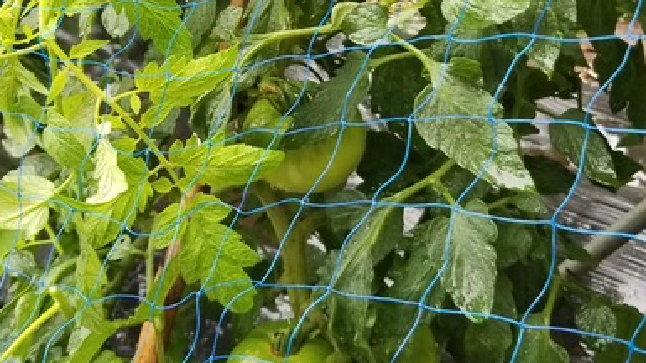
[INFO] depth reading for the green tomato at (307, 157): 79.5 cm
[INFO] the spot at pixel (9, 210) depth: 71.8 cm
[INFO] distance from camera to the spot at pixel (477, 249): 73.0 cm
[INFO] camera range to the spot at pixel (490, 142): 72.9 cm
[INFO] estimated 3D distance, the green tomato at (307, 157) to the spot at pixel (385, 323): 11.6 cm
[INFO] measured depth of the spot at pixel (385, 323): 82.2 cm
